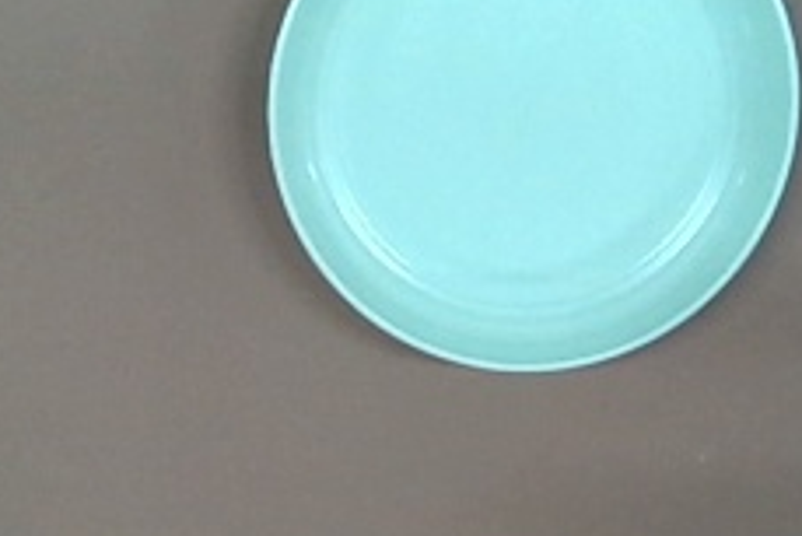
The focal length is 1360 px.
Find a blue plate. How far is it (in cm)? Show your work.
Pixel: (534, 96)
Opposite edges: (271, 105), (796, 105)
Size in the image = 796 - 271 = 525 px
Physical size ≈ 19.7 cm
Distance = focal length × physical size / size in the image = 1360 × 19.7 / 525 = 51.0 cm
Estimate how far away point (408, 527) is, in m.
0.588
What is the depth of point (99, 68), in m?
0.531
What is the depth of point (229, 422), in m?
0.575
